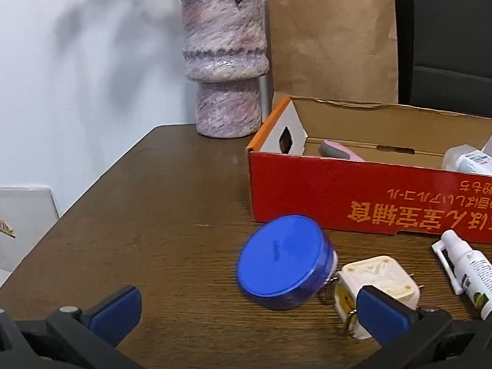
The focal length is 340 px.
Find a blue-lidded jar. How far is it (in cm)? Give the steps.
Location: (282, 261)
Opposite edges: (251, 297), (320, 228)
Size in pixels = √((320 - 251)² + (297 - 228)²) = 98 px
True size ≈ 6.1 cm
Distance from the camera = focal length · true size / size in pixels = 340 · 6.1 / 98 = 21.2 cm
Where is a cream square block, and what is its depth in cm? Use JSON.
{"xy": [383, 272], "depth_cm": 19.4}
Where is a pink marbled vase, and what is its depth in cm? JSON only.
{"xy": [224, 62], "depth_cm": 43.6}
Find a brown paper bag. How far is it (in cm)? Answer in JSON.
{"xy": [335, 40], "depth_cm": 45.3}
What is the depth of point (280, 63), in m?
0.500
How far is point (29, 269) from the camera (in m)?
0.253
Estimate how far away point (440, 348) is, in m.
0.079
